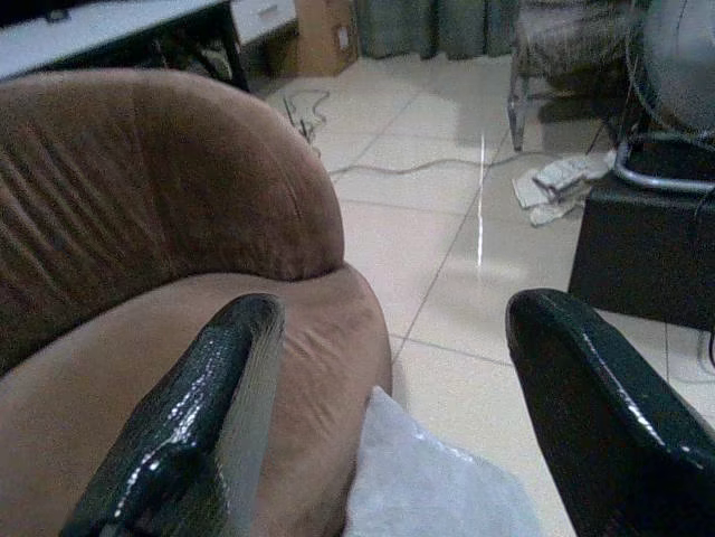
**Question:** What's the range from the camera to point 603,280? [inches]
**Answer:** Along the camera's viewing axis, point 603,280 is 40.3 inches out.

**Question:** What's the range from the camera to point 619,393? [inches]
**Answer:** Along the camera's viewing axis, point 619,393 is 2.5 inches out.

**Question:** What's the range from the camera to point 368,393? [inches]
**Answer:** Along the camera's viewing axis, point 368,393 is 24.1 inches out.

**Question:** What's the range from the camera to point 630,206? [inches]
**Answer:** Along the camera's viewing axis, point 630,206 is 35.1 inches out.

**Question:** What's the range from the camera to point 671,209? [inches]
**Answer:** Along the camera's viewing axis, point 671,209 is 33.9 inches out.

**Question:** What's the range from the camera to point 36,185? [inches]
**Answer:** Along the camera's viewing axis, point 36,185 is 28.0 inches out.

